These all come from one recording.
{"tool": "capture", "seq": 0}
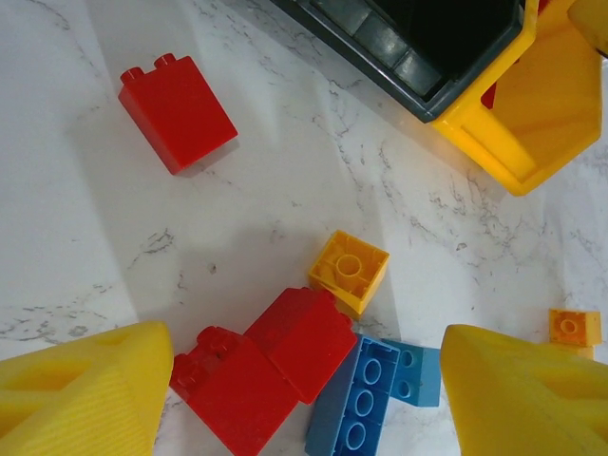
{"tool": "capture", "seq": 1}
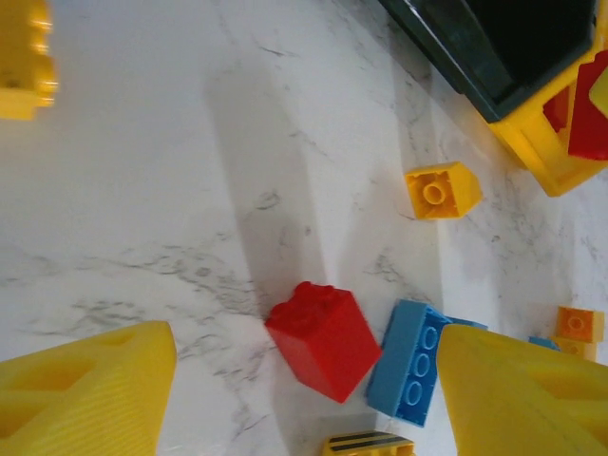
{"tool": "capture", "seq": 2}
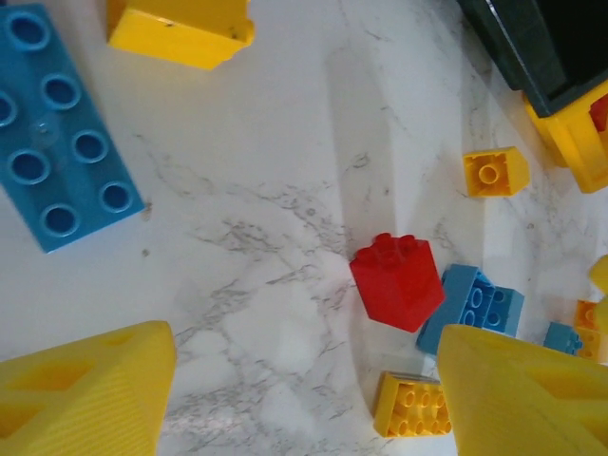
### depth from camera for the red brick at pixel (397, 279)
That's 181 mm.

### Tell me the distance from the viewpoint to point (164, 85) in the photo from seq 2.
It's about 141 mm away.

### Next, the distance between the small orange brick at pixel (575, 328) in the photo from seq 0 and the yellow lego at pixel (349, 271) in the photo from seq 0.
Approximately 290 mm.

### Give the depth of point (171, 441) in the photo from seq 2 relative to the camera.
150 mm, roughly.

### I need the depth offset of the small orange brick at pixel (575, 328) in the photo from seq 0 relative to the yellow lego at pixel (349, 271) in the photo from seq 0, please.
The gap is 154 mm.

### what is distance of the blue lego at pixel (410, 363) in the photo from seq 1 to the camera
Roughly 202 mm.

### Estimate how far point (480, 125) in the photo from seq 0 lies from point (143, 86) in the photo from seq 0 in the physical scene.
It's about 200 mm.

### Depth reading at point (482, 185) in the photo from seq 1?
297 mm from the camera.

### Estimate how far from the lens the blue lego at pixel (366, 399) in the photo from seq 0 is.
That's 192 mm.

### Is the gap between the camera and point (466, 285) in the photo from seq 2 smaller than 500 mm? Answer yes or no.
Yes

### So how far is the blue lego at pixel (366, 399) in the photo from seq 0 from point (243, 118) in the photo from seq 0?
It comes to 157 mm.

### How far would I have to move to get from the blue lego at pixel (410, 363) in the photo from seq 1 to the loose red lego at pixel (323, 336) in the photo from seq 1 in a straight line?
Estimated: 76 mm.

